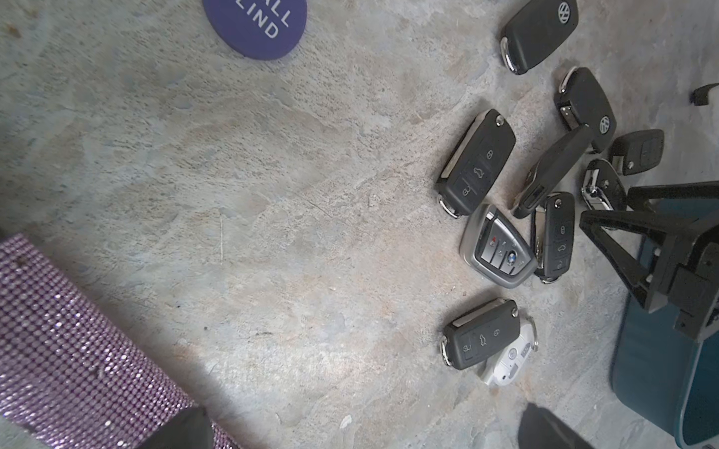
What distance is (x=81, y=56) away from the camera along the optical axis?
0.135 m

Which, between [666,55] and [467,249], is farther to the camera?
[666,55]

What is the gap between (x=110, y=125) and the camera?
0.142 metres

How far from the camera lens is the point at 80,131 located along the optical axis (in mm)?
138

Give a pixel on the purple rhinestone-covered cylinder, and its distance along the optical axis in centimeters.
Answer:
[30,330], 11.1 centimeters

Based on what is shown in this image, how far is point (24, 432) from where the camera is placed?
14.5 centimetres

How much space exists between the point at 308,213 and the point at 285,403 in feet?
0.339

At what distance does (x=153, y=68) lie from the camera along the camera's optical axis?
0.475ft

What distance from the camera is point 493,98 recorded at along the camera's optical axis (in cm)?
22.6

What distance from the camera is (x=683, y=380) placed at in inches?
11.29

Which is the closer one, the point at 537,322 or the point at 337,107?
the point at 337,107

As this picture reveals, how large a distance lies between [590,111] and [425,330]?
0.198 meters

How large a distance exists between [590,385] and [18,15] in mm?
477

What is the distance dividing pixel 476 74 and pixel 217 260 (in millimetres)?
189

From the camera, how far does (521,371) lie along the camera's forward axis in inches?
11.18

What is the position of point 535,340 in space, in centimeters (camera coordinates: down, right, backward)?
(8.6, 13.8, -25.9)

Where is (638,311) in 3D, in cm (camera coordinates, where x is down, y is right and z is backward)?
(8.2, 28.2, -32.9)

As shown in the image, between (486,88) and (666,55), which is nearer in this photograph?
(486,88)
